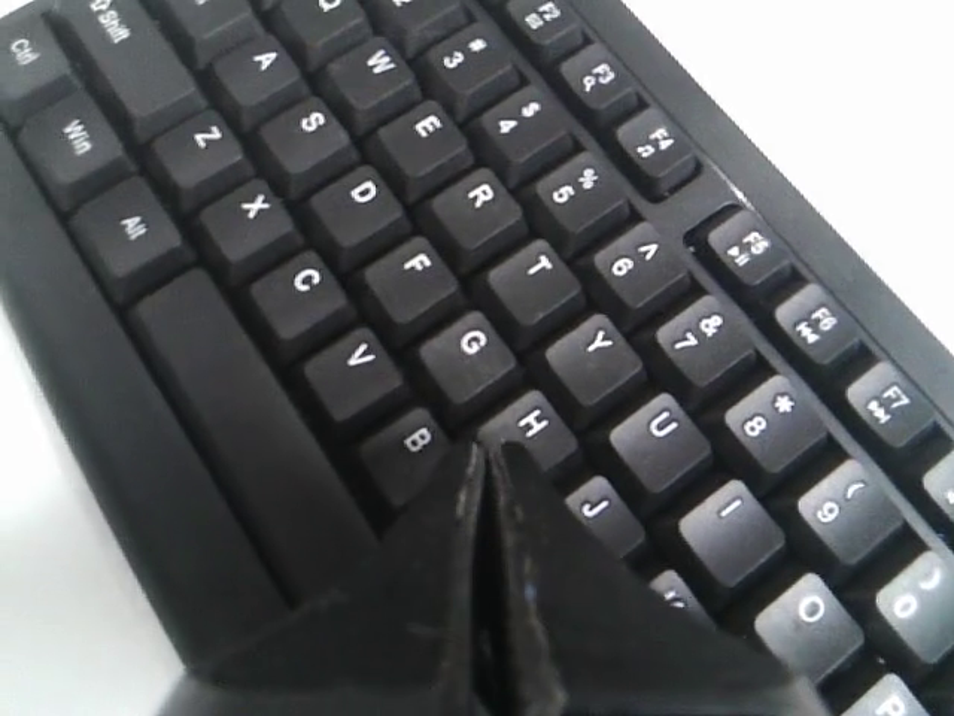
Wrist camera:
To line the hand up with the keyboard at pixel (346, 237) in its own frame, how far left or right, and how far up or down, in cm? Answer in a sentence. Go 2.6 cm left and 4.1 cm up.
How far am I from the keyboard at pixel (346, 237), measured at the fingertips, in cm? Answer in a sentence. The fingertips are 6.2 cm from the keyboard.
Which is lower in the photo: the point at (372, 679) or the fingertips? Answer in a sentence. The point at (372, 679) is lower in the photo.
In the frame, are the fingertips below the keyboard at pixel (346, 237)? Yes.
